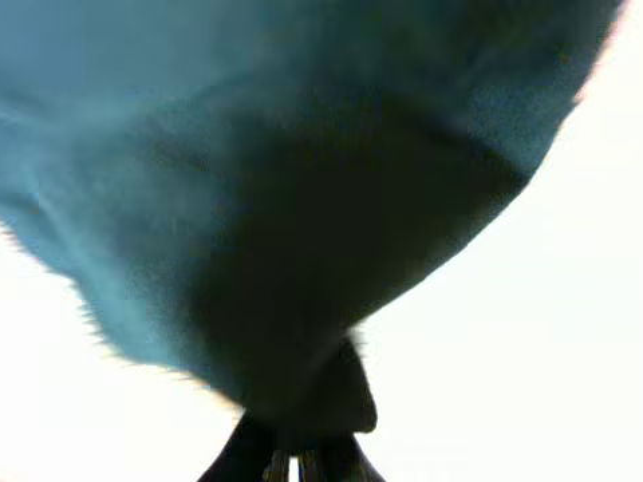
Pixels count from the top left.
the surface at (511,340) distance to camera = 144 millimetres
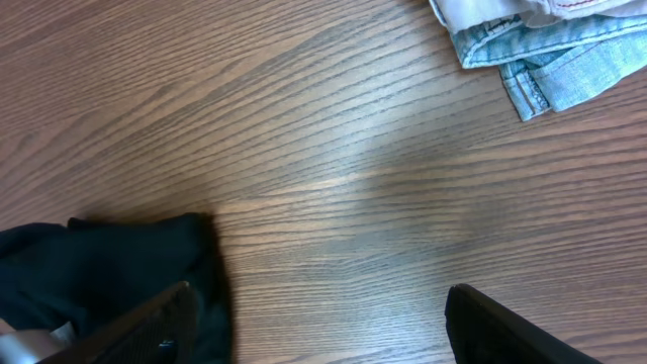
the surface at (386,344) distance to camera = 299 millimetres
